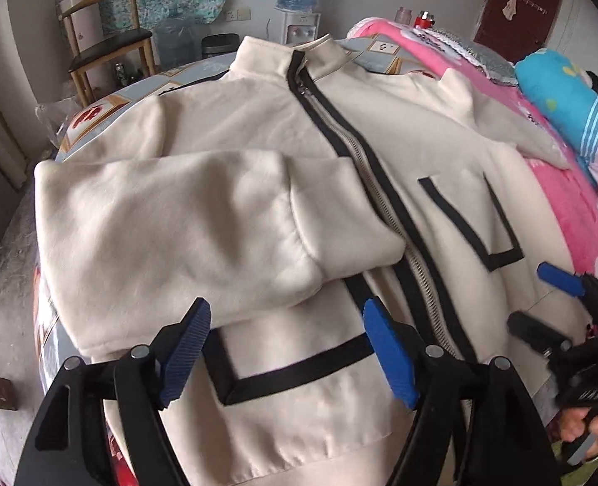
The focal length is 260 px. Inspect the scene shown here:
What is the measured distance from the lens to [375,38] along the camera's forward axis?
1.503 feet

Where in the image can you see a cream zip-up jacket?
(211, 146)

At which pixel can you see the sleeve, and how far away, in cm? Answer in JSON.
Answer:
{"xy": [186, 230], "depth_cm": 16.4}

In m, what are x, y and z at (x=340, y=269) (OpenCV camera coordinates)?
(0.029, 0.018, 0.174)

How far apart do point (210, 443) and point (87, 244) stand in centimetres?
15.8

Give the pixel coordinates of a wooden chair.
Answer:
[106, 41]

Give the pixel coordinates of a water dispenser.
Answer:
(298, 8)

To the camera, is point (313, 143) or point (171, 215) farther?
point (313, 143)

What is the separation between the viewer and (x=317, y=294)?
169mm

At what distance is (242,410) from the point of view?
0.129 m

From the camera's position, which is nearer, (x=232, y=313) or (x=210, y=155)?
(x=232, y=313)

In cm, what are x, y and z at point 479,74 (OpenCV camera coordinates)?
(52.3, -47.2, 47.4)

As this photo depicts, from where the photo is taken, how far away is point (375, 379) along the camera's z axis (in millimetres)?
143

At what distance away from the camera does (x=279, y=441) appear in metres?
0.120

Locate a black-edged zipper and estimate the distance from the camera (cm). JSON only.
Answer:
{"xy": [374, 179], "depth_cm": 22.2}

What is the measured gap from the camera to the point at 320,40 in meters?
0.309

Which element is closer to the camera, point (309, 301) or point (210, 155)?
point (309, 301)

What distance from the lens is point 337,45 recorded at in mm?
321

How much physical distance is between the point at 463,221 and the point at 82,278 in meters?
0.316

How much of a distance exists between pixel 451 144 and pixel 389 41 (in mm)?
397

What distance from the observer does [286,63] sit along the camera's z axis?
0.958 feet
